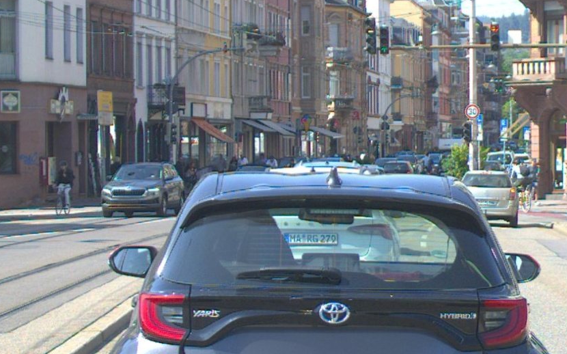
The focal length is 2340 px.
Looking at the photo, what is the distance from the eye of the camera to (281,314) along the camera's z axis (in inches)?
330

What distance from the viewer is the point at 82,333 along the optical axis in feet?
63.8

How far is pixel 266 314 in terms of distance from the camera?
8.38 m

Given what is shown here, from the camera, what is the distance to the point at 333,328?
830 centimetres

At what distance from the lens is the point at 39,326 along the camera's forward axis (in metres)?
20.5

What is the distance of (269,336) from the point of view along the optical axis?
27.4 ft
